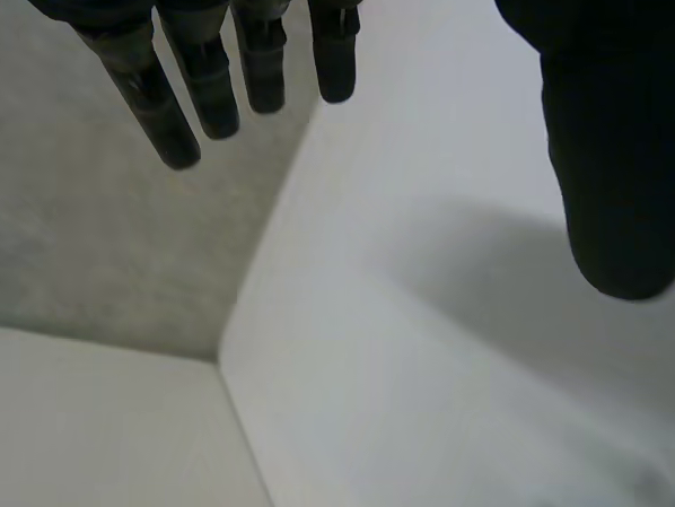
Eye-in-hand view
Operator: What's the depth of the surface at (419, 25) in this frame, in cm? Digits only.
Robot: 48.3
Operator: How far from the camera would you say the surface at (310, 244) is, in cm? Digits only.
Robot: 55.8
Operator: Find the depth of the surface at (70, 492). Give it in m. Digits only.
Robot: 0.391
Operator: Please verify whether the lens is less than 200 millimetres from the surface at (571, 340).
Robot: No
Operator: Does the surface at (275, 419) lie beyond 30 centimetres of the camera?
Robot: Yes
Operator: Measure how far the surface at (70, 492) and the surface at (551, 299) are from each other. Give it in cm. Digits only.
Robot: 42.7
